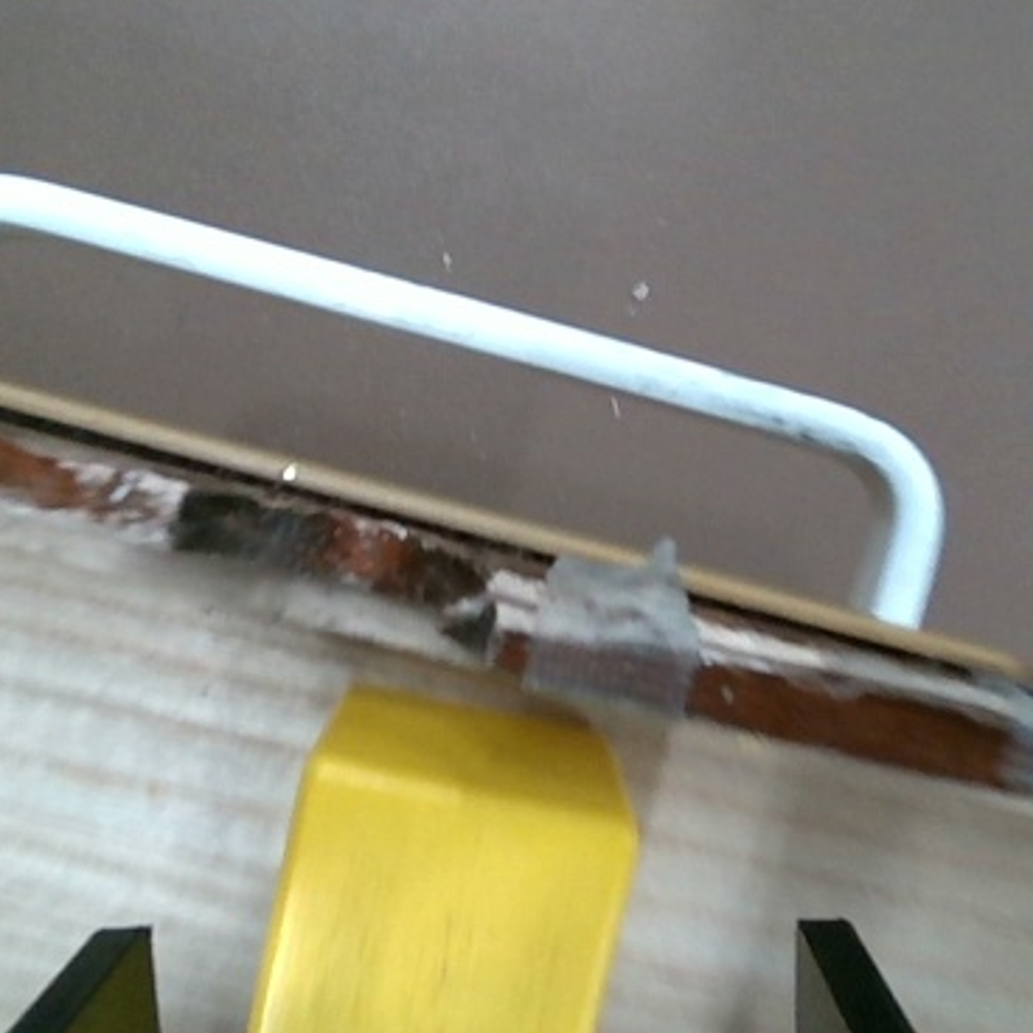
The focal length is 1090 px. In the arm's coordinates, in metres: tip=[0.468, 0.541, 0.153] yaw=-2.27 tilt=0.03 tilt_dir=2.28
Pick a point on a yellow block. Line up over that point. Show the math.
Yellow block: pixel (458, 871)
Where the gripper would land: (477, 941)
Error right in the image ≈ -0.002 m
Error up in the image ≈ 0.017 m
Image right, in the arm's axes = (cos(yaw), sin(yaw)) = (cos(-2.27), sin(-2.27)) = (-0.644, -0.765)
Image up, in the arm's axes = (-sin(yaw), cos(yaw)) = (0.765, -0.644)
Move = error right × image right + error up × image up = -0.002 × (-0.644, -0.765) + 0.017 × (0.765, -0.644) = (0.014, -0.009) m
Goal = tip + move = (0.468, 0.541) + (0.014, -0.009) = (0.482, 0.532) m
Distance to move = √(0.014² + (-0.009)²) = 0.017 m
Lined up before moving (within 0.02 m)? 0.017 < 0.02, so yes
